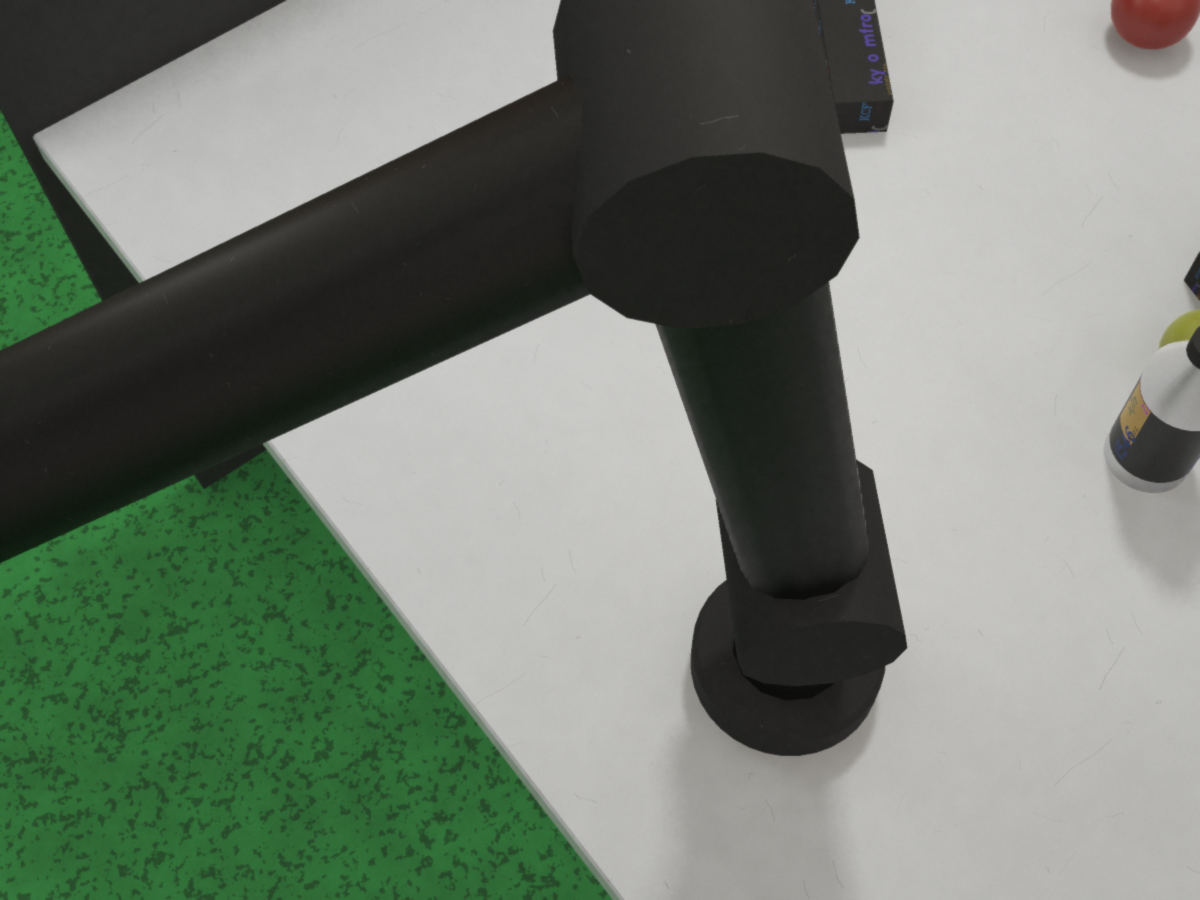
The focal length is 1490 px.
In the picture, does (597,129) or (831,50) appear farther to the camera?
(831,50)

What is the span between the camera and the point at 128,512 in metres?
1.716

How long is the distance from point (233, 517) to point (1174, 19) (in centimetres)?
110.6

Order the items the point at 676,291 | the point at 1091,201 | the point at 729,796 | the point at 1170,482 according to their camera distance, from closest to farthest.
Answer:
1. the point at 676,291
2. the point at 729,796
3. the point at 1170,482
4. the point at 1091,201

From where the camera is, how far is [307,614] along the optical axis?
1.650 m

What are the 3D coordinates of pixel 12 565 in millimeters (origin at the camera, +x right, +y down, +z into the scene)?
(-665, 131, 1685)

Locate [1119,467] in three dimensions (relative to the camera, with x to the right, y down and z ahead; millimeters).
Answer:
(359, 12, 1029)

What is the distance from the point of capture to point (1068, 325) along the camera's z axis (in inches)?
43.40

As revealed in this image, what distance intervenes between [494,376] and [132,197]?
0.337 metres

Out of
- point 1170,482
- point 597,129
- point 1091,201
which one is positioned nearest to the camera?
point 597,129

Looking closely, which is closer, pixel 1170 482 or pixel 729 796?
pixel 729 796

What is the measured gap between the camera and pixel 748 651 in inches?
31.72

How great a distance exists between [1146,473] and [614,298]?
62.8 cm

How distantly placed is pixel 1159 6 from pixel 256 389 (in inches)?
36.86

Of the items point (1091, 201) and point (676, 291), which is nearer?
point (676, 291)

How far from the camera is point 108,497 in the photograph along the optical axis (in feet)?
1.771

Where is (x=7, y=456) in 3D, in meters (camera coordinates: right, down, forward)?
(-0.209, 0.002, 0.524)

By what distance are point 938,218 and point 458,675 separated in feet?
1.687

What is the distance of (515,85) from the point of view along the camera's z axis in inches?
48.29

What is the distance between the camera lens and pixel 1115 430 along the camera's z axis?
3.358ft

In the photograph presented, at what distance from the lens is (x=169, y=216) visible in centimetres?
116.5

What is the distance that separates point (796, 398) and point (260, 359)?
8.75 inches

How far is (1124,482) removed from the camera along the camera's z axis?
103.5 cm
